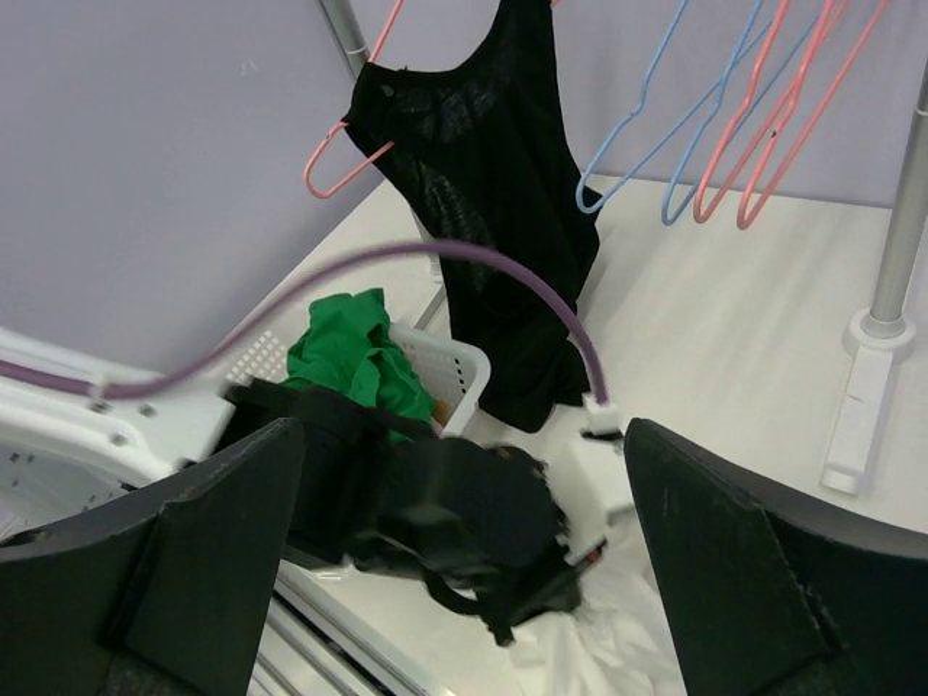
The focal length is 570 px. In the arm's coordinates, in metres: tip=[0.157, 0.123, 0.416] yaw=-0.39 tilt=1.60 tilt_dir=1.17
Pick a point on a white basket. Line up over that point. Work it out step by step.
White basket: at (464, 370)
Where the gripper would land: below the image
Offset right in the image ≈ -0.103 m
Offset up in the image ≈ 0.304 m
Image right, in the arm's axes = (cos(yaw), sin(yaw)) = (cos(-0.39), sin(-0.39)) = (0.925, -0.380)
Image up, in the arm's axes = (-sin(yaw), cos(yaw)) = (0.380, 0.925)
Move = offset right × image right + offset up × image up = -0.103 × (0.925, -0.380) + 0.304 × (0.380, 0.925) = (0.020, 0.320) m
Goal = tip + move = (0.157, 0.123) + (0.020, 0.320) = (0.177, 0.443) m
Length of the move = √(0.020² + 0.320²) = 0.321 m
Lined up before moving (within 0.02 m)? 0.321 ≥ 0.02, so no
